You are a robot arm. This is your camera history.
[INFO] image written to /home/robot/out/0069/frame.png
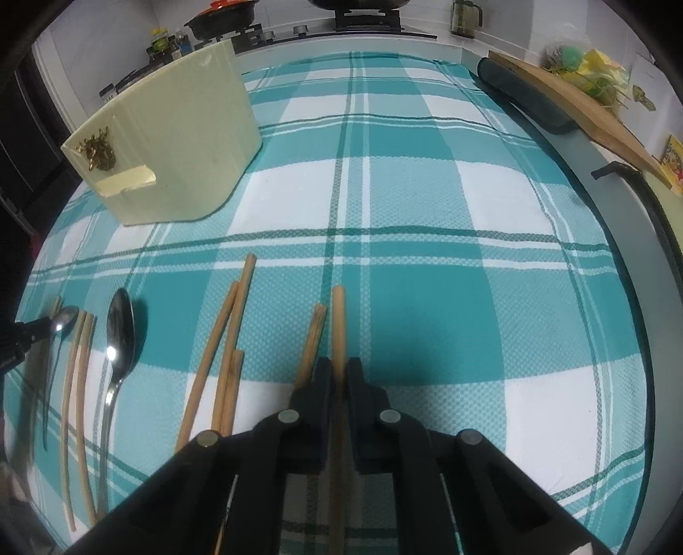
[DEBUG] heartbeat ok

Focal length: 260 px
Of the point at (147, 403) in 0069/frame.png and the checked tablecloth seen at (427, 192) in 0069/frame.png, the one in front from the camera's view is the point at (147, 403) in 0069/frame.png.
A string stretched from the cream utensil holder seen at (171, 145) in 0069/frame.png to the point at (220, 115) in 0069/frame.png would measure 52 millimeters.
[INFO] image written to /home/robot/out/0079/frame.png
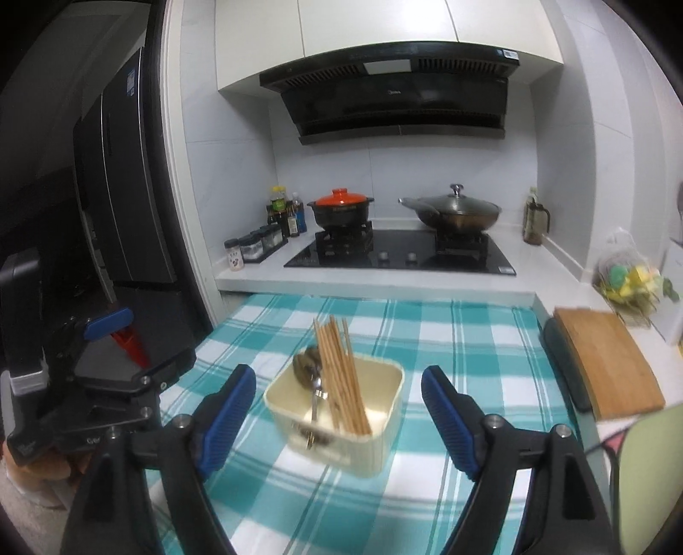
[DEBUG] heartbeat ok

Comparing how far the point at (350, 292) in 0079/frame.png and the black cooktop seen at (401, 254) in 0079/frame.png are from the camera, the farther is the black cooktop seen at (401, 254) in 0079/frame.png.
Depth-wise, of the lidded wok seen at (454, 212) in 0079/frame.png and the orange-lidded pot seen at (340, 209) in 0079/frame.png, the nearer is the lidded wok.
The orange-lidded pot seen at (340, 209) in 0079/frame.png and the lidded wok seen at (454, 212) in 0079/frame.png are 387 millimeters apart.
